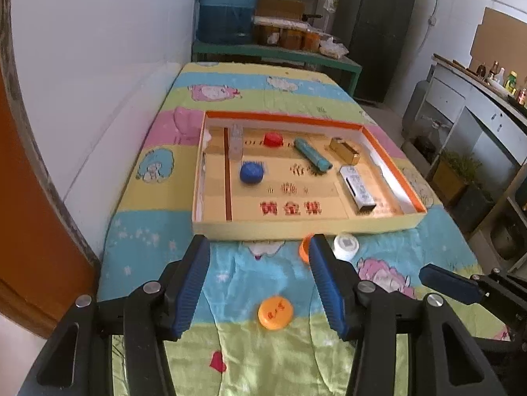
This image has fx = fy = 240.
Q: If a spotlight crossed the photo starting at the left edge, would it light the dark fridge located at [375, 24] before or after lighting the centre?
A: after
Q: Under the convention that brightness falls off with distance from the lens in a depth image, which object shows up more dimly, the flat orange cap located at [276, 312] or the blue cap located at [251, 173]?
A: the blue cap
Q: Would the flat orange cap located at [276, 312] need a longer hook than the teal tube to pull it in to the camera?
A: no
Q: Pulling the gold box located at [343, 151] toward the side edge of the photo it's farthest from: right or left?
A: left
